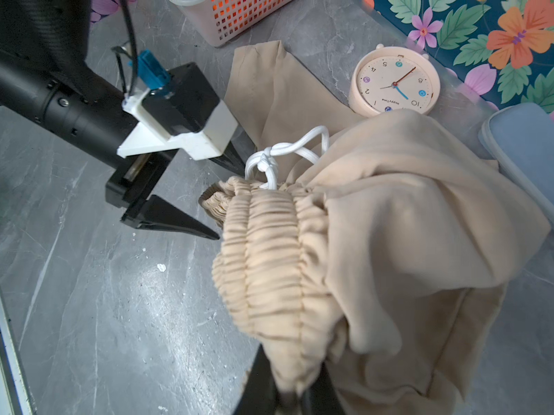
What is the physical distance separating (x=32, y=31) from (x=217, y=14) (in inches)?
11.71

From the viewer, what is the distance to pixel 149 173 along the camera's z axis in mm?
187

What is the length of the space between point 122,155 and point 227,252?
139mm

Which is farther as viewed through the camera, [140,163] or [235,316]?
[140,163]

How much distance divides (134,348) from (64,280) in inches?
5.32

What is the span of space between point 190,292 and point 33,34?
263 millimetres

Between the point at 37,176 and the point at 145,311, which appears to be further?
the point at 37,176

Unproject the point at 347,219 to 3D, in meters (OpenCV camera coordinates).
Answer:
(0.024, 0.004, 0.079)

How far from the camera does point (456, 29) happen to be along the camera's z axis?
347mm

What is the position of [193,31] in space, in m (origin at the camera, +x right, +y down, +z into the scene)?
(-0.158, -0.313, 0.436)

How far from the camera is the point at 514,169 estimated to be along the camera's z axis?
28.9 centimetres

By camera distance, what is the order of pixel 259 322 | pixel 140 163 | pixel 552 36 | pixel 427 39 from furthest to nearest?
1. pixel 427 39
2. pixel 552 36
3. pixel 140 163
4. pixel 259 322

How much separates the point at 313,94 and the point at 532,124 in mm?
299

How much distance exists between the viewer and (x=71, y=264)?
1.088ft

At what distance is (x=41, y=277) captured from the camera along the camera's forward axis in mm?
330

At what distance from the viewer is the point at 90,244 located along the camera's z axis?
0.337 meters

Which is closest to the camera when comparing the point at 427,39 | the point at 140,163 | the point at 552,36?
the point at 140,163

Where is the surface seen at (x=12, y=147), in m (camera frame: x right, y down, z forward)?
(-0.431, -0.092, 0.394)

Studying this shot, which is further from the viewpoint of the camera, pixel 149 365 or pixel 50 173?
pixel 50 173

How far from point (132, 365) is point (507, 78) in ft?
2.070

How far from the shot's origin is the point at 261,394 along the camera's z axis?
6.1cm

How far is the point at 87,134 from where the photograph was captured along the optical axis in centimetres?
17.5

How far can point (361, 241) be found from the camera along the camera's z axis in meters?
0.077
